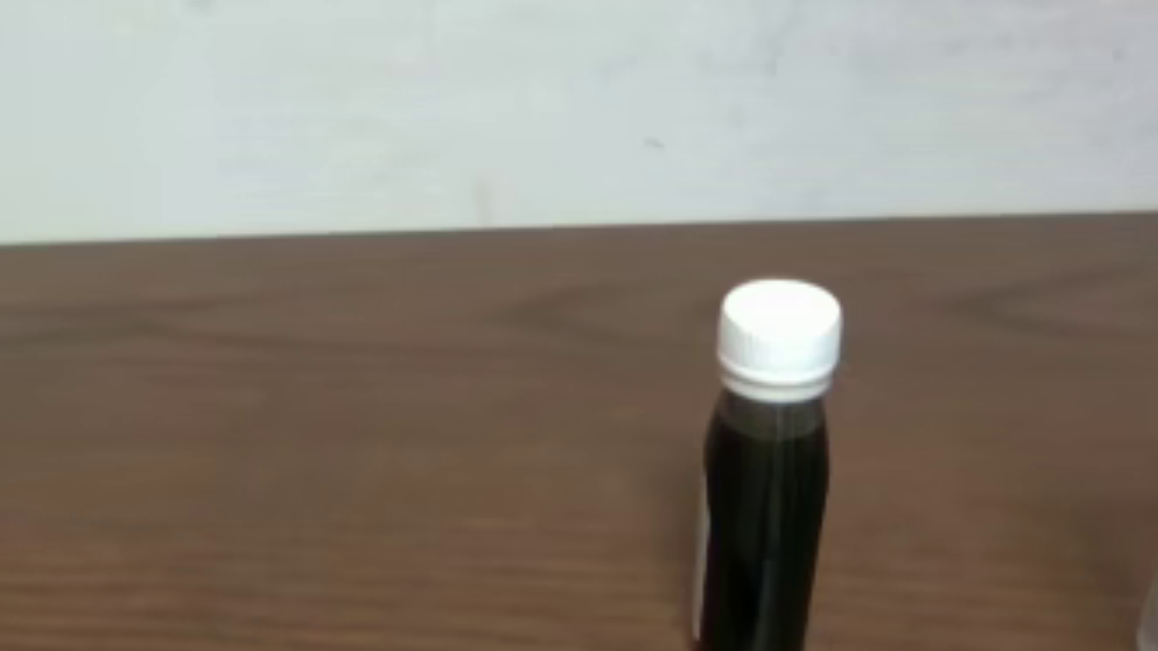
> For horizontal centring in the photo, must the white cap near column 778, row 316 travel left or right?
Left.
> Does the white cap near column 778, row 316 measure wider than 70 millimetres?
No.
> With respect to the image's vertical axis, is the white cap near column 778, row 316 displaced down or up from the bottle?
Up.
